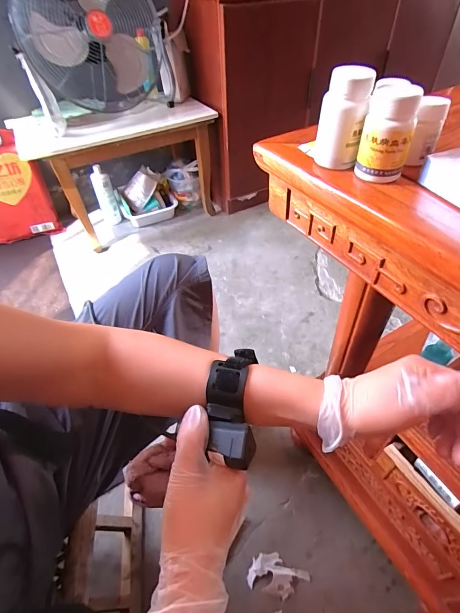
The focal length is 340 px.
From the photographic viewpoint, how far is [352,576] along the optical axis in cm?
70.3

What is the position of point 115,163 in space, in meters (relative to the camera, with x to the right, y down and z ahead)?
(-0.561, -0.703, 1.650)

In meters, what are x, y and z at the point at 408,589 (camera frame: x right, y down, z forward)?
(0.349, 0.550, 0.685)

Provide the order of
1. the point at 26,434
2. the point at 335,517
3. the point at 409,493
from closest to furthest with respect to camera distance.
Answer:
the point at 26,434
the point at 409,493
the point at 335,517

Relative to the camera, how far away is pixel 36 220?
1.53 m

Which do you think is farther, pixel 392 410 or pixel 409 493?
pixel 409 493

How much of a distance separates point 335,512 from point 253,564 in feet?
0.68

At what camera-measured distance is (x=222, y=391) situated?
0.31 metres

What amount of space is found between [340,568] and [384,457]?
344 mm

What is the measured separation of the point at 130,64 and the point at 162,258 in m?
1.00

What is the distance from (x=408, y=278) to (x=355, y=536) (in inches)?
26.73

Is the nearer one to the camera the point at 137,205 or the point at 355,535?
the point at 355,535

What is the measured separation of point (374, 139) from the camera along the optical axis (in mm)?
293

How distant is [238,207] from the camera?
1.65 metres

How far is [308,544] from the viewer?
2.390ft

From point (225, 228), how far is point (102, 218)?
0.62m

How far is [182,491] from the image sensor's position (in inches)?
10.89

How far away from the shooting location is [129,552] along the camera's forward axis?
0.73m

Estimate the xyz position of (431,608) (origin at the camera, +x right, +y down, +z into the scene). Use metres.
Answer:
(0.346, 0.517, 0.602)

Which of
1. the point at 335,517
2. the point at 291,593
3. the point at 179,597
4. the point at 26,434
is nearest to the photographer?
the point at 179,597

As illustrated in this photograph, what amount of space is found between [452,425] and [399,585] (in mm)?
611

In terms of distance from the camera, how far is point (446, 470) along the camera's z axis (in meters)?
0.45

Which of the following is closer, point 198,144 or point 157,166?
point 198,144
